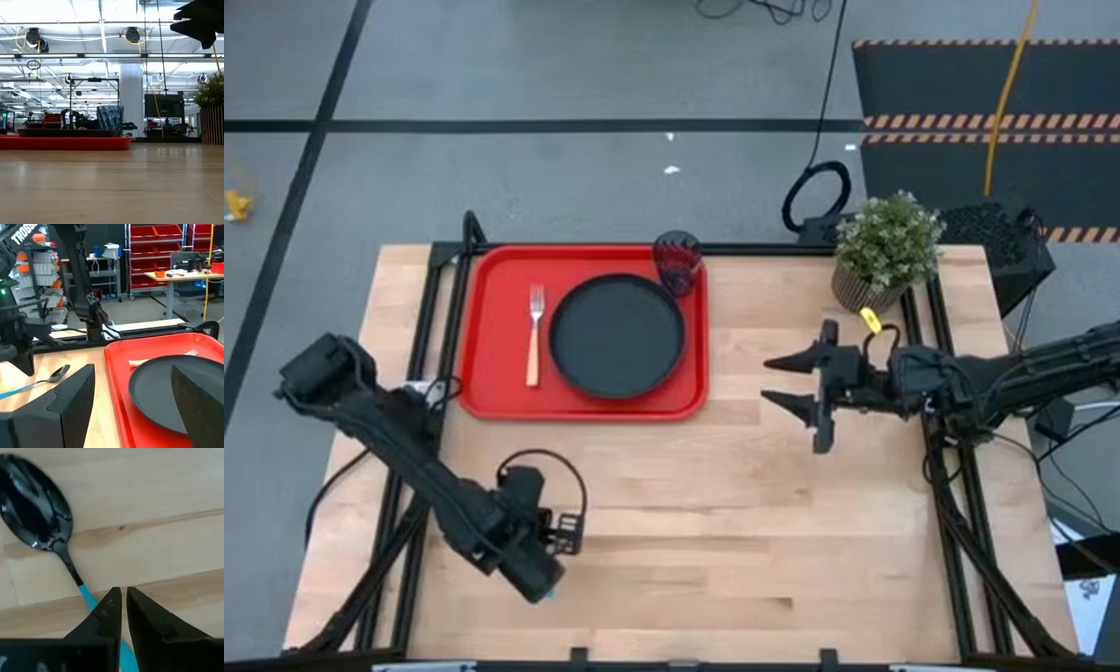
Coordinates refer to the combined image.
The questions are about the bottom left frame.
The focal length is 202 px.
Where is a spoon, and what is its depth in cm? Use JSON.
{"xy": [37, 519], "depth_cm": 14.1}
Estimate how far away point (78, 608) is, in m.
0.167
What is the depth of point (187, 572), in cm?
16.9
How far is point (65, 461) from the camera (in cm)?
14.3
